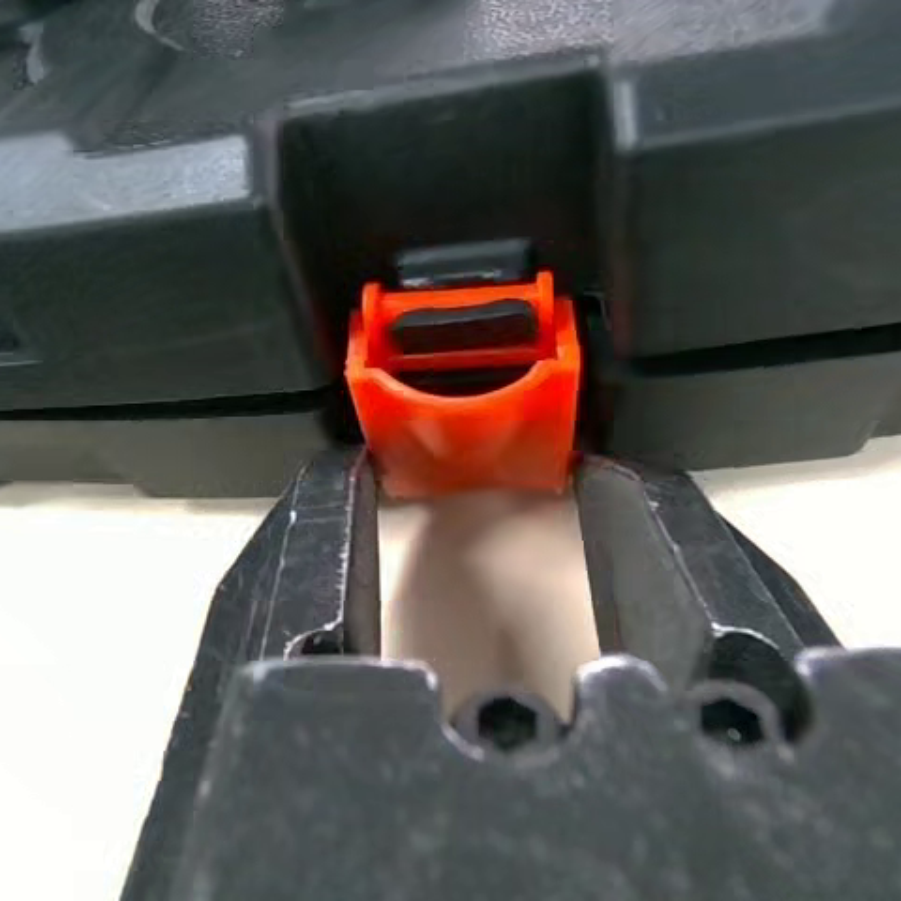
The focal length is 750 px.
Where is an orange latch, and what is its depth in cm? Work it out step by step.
Position in the image: (460, 374)
Endpoints: (352, 390), (579, 380)
Apparent size = √((579 - 352)² + (390 - 380)²) = 227 px
Physical size ≈ 2.7 cm
Distance from the camera = focal length × physical size / apparent size = 750 × 2.7 / 227 = 8.9 cm
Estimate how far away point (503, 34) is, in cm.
8.1
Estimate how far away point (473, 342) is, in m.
0.087
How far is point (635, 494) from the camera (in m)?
0.085
